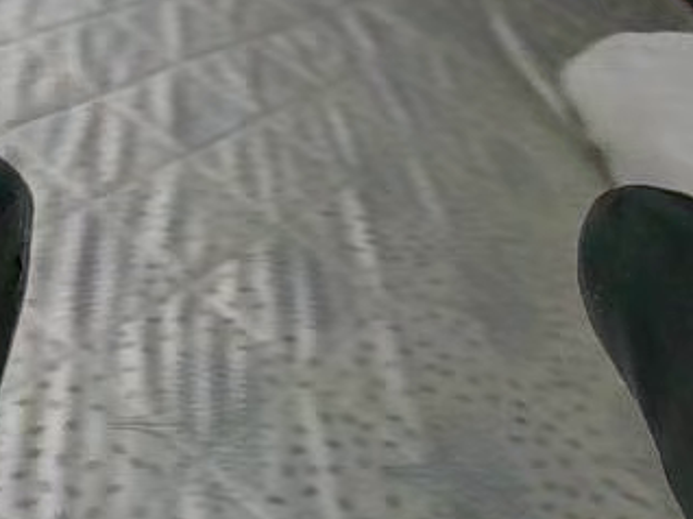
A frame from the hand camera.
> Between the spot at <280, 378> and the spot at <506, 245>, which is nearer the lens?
the spot at <280, 378>
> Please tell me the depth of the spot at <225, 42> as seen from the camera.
814 mm
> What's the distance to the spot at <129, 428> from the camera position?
499 mm
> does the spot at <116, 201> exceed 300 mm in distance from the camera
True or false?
true
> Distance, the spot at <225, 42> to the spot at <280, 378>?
384 mm
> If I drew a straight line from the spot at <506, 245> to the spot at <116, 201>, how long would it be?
309 mm
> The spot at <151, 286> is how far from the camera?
576 mm
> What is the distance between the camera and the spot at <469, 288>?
673 mm
